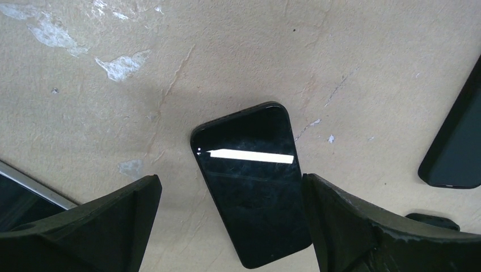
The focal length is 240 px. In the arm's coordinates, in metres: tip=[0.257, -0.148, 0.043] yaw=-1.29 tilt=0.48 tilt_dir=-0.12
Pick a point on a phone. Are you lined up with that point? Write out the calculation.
Phone: at (243, 145)
Spot straight below the gripper: (225, 158)
Error right in the image ≈ 0.013 m
Error up in the image ≈ 0.009 m
Image right, in the arm's axes = (cos(yaw), sin(yaw)) = (cos(-1.29), sin(-1.29)) = (0.277, -0.961)
Image up, in the arm's axes = (-sin(yaw), cos(yaw)) = (0.961, 0.277)
Move = error right × image right + error up × image up = 0.013 × (0.277, -0.961) + 0.009 × (0.961, 0.277) = (0.012, -0.010) m
Goal = tip + move = (0.257, -0.148) + (0.012, -0.010) = (0.269, -0.158) m
Distance to move = √(0.012² + (-0.010)²) = 0.016 m
Lined up (within 0.02 m)? 0.016 < 0.02, so yes
